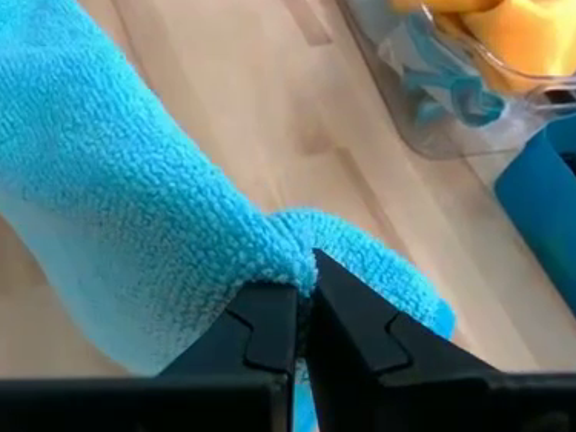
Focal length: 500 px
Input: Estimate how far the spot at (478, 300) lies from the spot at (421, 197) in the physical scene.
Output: 80 millimetres
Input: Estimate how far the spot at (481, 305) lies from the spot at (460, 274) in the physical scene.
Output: 24 millimetres
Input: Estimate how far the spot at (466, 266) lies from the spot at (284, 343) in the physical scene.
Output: 314 millimetres
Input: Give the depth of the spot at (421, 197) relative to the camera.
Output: 371 millimetres
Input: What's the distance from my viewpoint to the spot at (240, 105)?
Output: 359 millimetres
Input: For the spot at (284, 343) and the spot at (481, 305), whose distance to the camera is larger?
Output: the spot at (481, 305)
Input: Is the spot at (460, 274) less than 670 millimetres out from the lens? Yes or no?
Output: yes
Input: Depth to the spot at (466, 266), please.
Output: 354 millimetres
